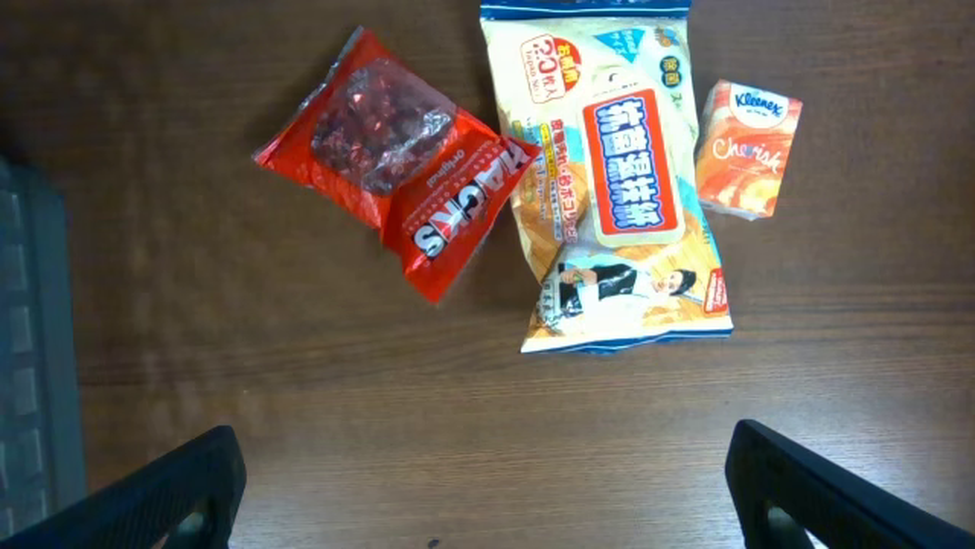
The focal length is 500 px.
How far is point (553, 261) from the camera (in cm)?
28.7
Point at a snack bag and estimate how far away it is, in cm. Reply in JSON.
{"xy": [619, 174], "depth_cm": 29.1}
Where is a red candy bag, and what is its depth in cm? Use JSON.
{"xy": [399, 165], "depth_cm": 30.3}
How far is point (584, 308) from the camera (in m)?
0.284
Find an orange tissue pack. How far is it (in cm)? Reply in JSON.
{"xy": [748, 150], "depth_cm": 29.9}
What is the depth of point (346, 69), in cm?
30.6
